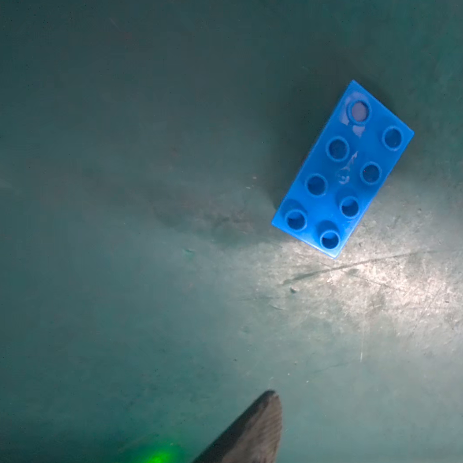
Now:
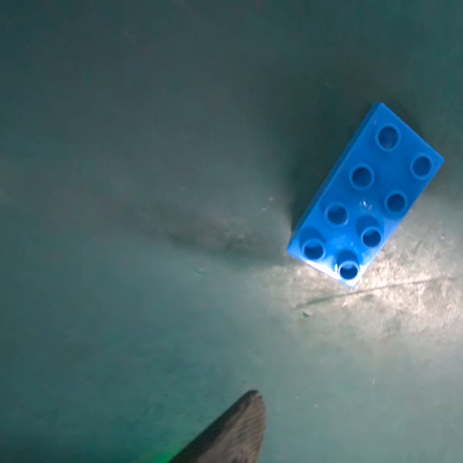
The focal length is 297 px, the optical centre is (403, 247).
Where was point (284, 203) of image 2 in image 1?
[267, 182]
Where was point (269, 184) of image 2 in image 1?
[252, 163]
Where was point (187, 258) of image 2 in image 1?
[176, 237]
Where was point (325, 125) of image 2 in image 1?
[303, 105]
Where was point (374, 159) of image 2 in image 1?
[348, 132]
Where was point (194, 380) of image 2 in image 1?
[187, 359]
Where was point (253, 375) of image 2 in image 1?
[245, 353]
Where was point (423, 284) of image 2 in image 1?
[403, 258]
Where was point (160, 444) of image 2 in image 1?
[155, 426]
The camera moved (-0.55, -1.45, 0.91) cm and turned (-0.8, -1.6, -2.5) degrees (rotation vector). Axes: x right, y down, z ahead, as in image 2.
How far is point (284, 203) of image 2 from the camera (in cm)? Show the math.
In image 1: (267, 182)
Lens distortion: small
Corrected for the turn = (267, 182) rotated by (0.8, 1.6, 2.5) degrees = (279, 173)
Disparity in y = 173 - 203 = -30 px
Pixels from centre = 173 - 247 = -74 px
Depth = (focal length * move down - pixels from centre * move ahead) / disparity = (297 * (-1.45) - (-74) * 0.91) / (-30) = (-430.65 - (-67.34)) / (-30) = -363.31 / (-30) = 12.1 cm
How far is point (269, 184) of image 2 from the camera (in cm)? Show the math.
In image 1: (252, 163)
Lens distortion: small, but non-square pixels can throw off triangulation
Depth: about 12.0 cm
